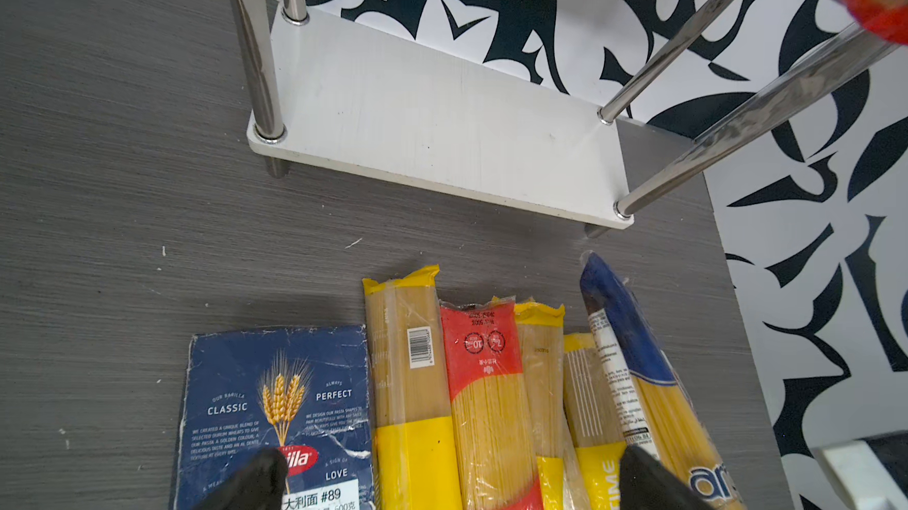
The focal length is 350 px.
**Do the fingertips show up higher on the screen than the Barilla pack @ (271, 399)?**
no

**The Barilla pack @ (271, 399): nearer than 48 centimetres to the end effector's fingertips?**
yes

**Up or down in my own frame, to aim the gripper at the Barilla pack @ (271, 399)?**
down

